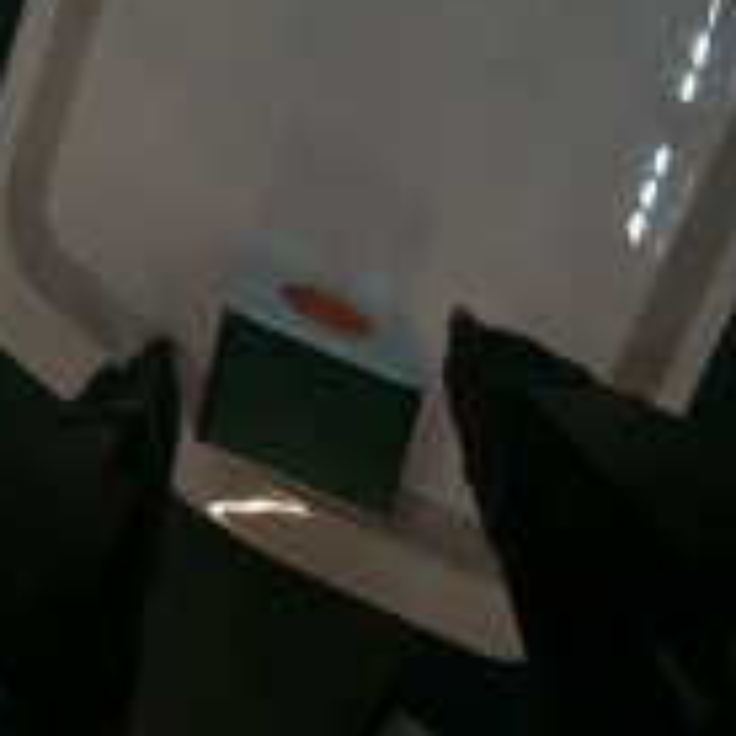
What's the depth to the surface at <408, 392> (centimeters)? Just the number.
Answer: 15
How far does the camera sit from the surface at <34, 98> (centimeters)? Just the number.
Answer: 16
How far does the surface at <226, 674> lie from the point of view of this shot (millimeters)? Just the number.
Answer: 202
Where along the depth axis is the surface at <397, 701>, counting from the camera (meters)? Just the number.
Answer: 0.20
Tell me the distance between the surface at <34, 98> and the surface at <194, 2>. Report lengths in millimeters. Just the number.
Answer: 37
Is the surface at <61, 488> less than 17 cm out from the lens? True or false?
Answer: True
